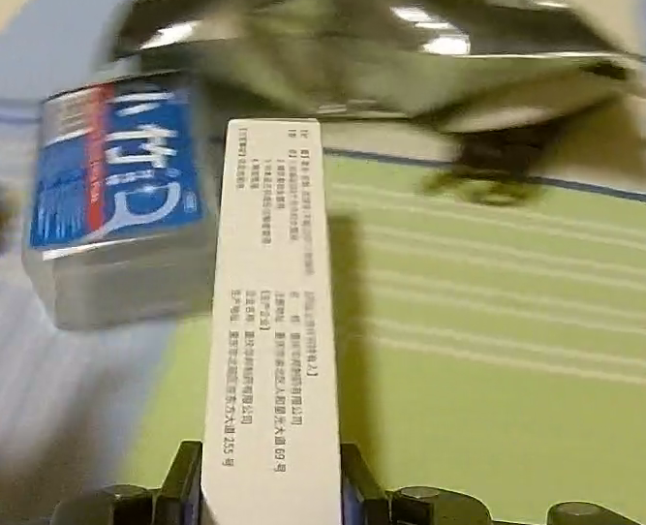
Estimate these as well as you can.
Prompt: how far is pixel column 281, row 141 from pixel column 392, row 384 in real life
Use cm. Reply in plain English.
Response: Pixel column 392, row 384 and pixel column 281, row 141 are 7.0 centimetres apart.

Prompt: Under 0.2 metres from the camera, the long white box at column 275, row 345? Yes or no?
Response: yes

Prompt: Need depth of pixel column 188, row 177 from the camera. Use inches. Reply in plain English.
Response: Measured from the camera, pixel column 188, row 177 is 7.8 inches away.

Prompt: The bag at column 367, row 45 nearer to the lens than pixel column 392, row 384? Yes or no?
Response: no

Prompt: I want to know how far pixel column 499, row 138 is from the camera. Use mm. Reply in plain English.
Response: Pixel column 499, row 138 has a depth from the camera of 243 millimetres.

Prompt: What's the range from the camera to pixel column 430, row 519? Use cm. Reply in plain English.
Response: The estimated depth of pixel column 430, row 519 from the camera is 9.4 centimetres.

